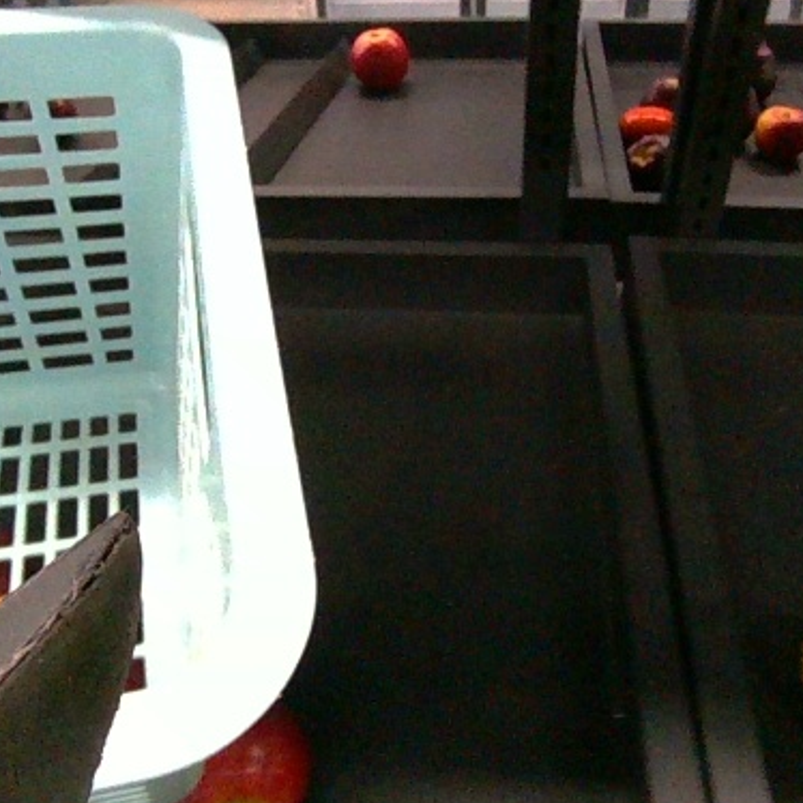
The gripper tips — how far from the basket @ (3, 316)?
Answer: 37.4 centimeters.
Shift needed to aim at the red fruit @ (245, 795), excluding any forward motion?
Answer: 8.9 centimeters left, then 30.0 centimeters down.
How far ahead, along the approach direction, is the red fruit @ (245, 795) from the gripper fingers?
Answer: 16.2 centimeters.
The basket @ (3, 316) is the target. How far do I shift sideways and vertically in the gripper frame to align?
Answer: 21.0 centimeters left, then 11.6 centimeters down.
